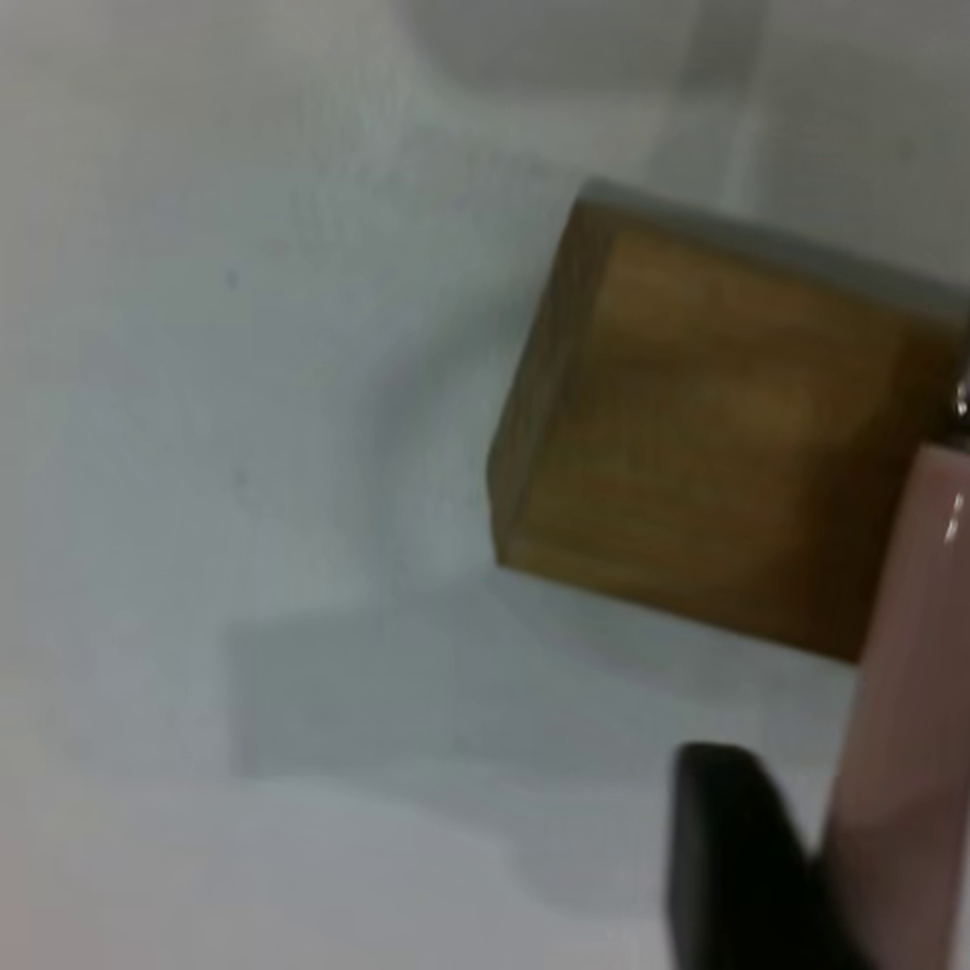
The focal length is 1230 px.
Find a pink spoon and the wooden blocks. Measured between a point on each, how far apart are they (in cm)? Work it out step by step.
Pink spoon: at (928, 667), depth ≈ 9.3 cm
Wooden blocks: at (716, 465), depth ≈ 10.3 cm
Gap in the image plane ≈ 2.0 cm
Depth gap = 10.3 − 9.3 = 1.0 cm
Total distance = √(gap in the image plane² + depth gap²) = √(2.0² + 1.0²) = 2.2 cm
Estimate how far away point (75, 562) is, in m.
0.148
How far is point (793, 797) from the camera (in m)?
0.155
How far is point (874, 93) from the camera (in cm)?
12.9
